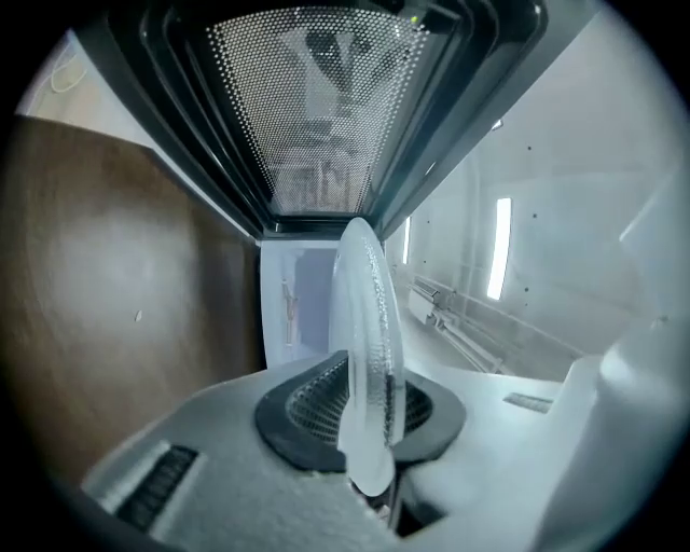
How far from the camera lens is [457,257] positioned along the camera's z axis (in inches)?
114.28

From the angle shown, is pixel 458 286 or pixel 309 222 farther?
pixel 458 286

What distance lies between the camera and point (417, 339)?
9.652 feet

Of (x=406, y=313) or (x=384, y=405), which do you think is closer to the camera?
(x=384, y=405)

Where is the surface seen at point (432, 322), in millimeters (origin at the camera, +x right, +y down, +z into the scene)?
(1557, 913, 2773)

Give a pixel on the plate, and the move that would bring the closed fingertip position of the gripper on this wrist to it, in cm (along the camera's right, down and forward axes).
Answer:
(368, 356), offset (0.3, -0.5, -2.1)

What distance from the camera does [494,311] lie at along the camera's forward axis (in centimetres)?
203.4

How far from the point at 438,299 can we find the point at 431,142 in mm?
3512

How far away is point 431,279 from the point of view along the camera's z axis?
365.0cm

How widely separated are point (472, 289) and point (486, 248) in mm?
760

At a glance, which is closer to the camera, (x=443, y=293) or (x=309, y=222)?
(x=309, y=222)

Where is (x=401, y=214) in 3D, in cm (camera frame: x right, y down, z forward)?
(6.5, -7.5, 19.0)

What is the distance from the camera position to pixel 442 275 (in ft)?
10.847

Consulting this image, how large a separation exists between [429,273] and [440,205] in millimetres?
1648

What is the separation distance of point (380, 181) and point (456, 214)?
3704mm

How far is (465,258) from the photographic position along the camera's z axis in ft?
8.865

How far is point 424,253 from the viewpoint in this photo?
13.068ft

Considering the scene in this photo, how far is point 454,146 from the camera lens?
83 mm
